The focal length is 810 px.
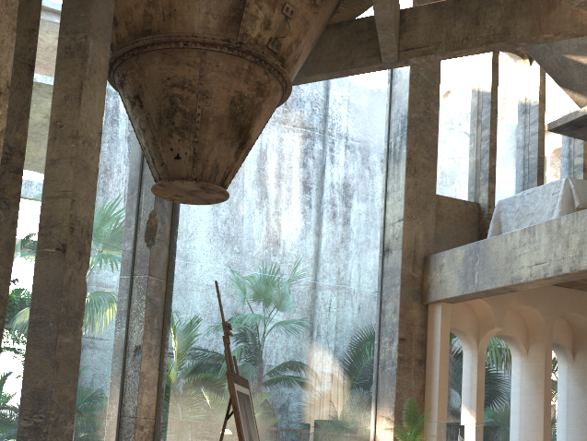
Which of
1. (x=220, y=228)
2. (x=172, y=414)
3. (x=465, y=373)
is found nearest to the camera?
(x=172, y=414)

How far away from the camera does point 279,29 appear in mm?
8340

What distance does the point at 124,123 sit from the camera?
4840 cm

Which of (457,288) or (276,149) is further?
(276,149)

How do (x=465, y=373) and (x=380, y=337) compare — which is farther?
(x=465, y=373)

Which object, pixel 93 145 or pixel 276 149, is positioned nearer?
pixel 93 145

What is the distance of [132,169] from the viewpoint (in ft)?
135

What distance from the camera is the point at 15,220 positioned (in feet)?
26.8

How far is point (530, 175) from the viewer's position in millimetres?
13743

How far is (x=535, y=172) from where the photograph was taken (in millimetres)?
13635

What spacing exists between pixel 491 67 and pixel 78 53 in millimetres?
8523

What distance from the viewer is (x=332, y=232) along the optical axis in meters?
54.7

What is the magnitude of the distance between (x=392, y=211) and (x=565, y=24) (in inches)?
165

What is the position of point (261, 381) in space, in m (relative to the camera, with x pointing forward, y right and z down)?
(46.93, -1.87, 9.44)

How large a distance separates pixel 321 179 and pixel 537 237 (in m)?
46.6

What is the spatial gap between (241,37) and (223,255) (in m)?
45.1

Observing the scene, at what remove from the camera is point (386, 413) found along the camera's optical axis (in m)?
11.8

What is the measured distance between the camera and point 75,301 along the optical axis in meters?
6.29

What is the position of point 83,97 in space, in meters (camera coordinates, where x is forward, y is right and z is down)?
(6.60, -1.69, -0.98)

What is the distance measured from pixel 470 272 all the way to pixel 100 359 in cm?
3787

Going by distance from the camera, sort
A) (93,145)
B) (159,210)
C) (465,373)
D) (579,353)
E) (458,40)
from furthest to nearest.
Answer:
(465,373) > (579,353) > (159,210) > (458,40) > (93,145)

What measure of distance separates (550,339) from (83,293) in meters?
8.61

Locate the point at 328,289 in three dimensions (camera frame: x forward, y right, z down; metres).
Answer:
(55.59, 2.39, 4.72)
